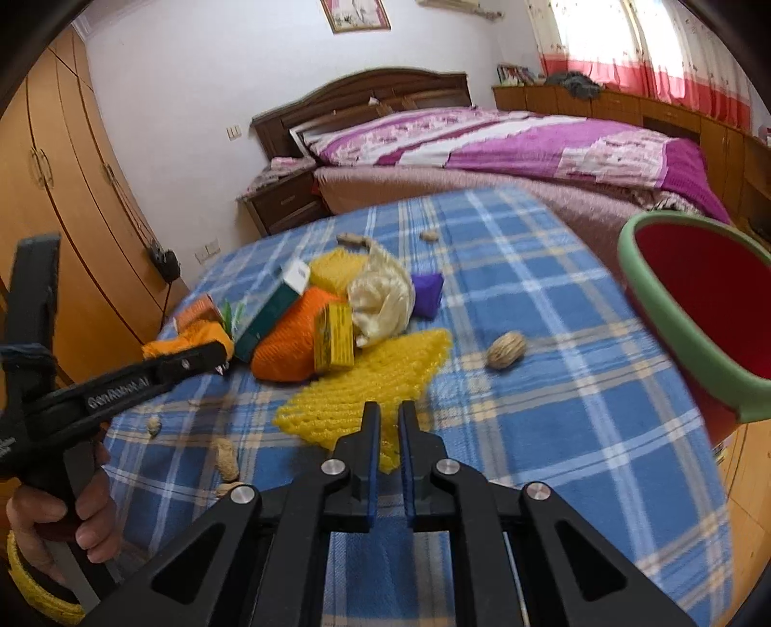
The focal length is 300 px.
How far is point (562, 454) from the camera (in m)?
0.124
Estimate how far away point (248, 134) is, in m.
1.473
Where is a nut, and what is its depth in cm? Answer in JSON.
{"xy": [507, 349], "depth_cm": 16.9}
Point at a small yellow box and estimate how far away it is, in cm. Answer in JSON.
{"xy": [333, 329], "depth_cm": 17.7}
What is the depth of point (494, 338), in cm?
19.4
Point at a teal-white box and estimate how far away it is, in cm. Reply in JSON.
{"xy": [290, 286], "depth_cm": 20.6}
